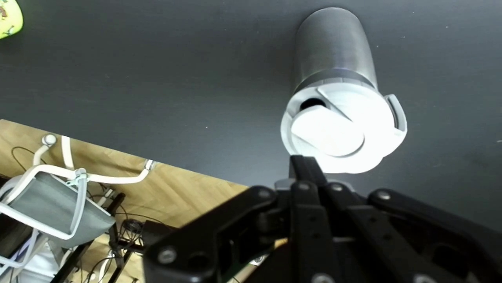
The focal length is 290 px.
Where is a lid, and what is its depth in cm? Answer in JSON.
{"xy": [372, 106], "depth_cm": 21.2}
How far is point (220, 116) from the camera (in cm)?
54.1
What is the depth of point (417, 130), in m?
0.48
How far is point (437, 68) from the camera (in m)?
0.42
